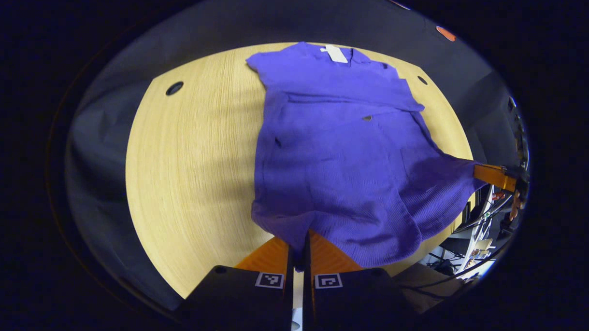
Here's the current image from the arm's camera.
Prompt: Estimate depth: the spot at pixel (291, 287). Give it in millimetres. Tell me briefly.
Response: Looks like 59 millimeters.

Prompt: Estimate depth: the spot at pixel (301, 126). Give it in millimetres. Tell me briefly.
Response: Looks like 256 millimeters.

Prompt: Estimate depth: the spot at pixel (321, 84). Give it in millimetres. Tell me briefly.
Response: Looks like 283 millimeters.

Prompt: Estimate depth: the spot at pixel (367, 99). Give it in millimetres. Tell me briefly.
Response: Looks like 284 millimeters.

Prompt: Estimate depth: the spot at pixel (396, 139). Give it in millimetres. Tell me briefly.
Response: Looks like 277 millimeters.

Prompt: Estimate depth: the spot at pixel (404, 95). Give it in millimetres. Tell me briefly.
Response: Looks like 303 millimeters.

